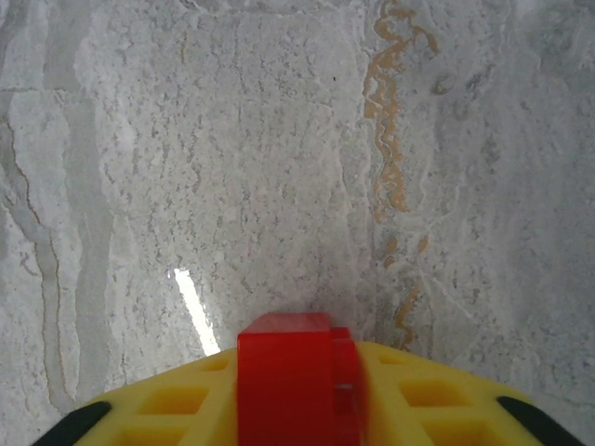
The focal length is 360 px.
Question: What is the distance between the camera and the surface at (524, 339)?
A) 96 millimeters
B) 169 millimeters
Answer: A) 96 millimeters

Question: What distance is the surface at (258, 20) from the camera at?
A) 278 millimeters
B) 76 millimeters
C) 117 millimeters
D) 180 millimeters
Answer: C) 117 millimeters

Question: Looking at this photo, what's the depth of the surface at (333, 239)?
A) 106 millimeters
B) 68 millimeters
Answer: A) 106 millimeters

Question: Please give distance of the surface at (28, 242) from the surface at (415, 280).
A) 125 millimeters
B) 289 millimeters
C) 190 millimeters
Answer: A) 125 millimeters

